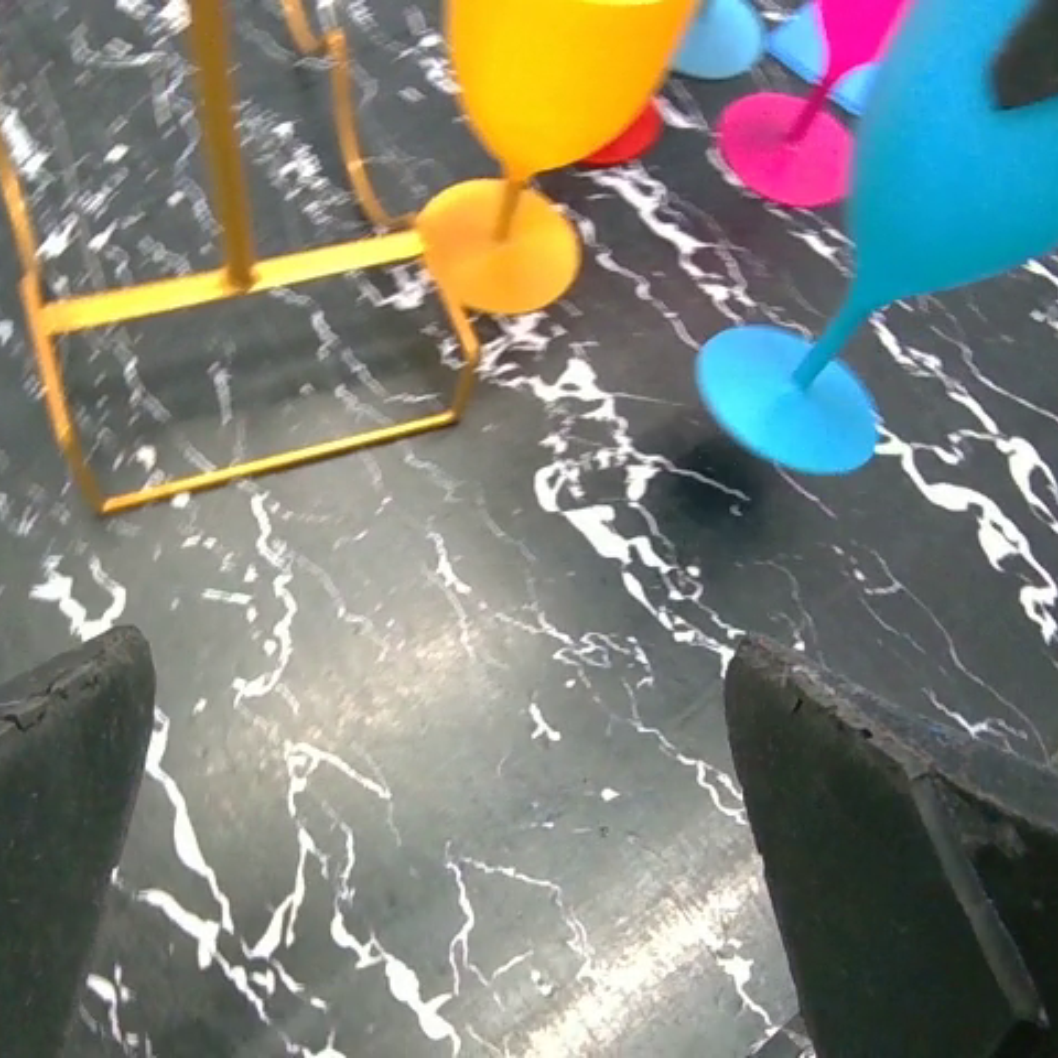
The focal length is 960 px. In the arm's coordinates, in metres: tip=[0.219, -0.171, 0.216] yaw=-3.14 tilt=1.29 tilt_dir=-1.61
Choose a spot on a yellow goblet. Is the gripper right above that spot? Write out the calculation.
Yellow goblet: at (563, 60)
Spot straight below the gripper: (356, 815)
Gap right in the picture ~ 0.045 m
Gap up in the picture ~ 0.208 m
Picture right, in the arm's axes = (cos(yaw), sin(yaw)) = (cos(-3.14), sin(-3.14)) = (-1.000, -0.002)
Picture up, in the arm's axes = (-sin(yaw), cos(yaw)) = (0.002, -1.000)
Move = gap right * picture right + gap up * picture up = 0.045 * (-1.000, -0.002) + 0.208 * (0.002, -1.000) = (-0.045, -0.208) m
New position = tip + move = (0.219, -0.171) + (-0.045, -0.208) = (0.174, -0.379) m
Distance to move = sqrt((-0.045)**2 + (-0.208)**2) = 0.213 m
Lined up (within 0.02 m)? 0.213 >= 0.02, so no
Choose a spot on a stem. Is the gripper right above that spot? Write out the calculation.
Stem: at (856, 314)
Spot straight below the gripper: (356, 815)
Gap right in the picture ~ 0.150 m
Gap up in the picture ~ 0.148 m
Picture right, in the arm's axes = (cos(yaw), sin(yaw)) = (cos(-3.14), sin(-3.14)) = (-1.000, -0.002)
Picture up, in the arm's axes = (-sin(yaw), cos(yaw)) = (0.002, -1.000)
Move = gap right * picture right + gap up * picture up = 0.150 * (-1.000, -0.002) + 0.148 * (0.002, -1.000) = (-0.150, -0.148) m
New position = tip + move = (0.219, -0.171) + (-0.150, -0.148) = (0.069, -0.319) m
Distance to move = sqrt((-0.150)**2 + (-0.148)**2) = 0.211 m
Lined up (within 0.02 m)? 0.211 >= 0.02, so no
